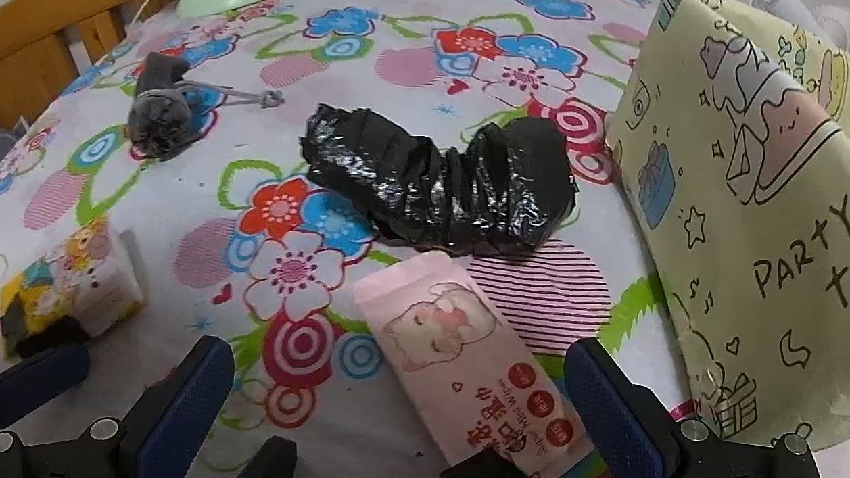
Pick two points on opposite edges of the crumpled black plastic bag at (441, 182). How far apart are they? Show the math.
Real span ≈ 10.2 cm
Endpoints: (307, 174), (578, 191)
Apparent span = sqrt((578 - 307)^2 + (191 - 174)^2) = 272 px
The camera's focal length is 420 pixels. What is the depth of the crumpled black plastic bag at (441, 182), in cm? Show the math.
Depth = focal length * real span / apparent span = 420 * 10.2 / 272 = 15.8 cm
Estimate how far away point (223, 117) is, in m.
0.25
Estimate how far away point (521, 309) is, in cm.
14.5
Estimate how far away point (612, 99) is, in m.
0.24
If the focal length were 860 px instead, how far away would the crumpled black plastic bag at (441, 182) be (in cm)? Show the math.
Depth = focal length * real span / apparent span = 860 * 10.2 / 272 = 32.2 cm
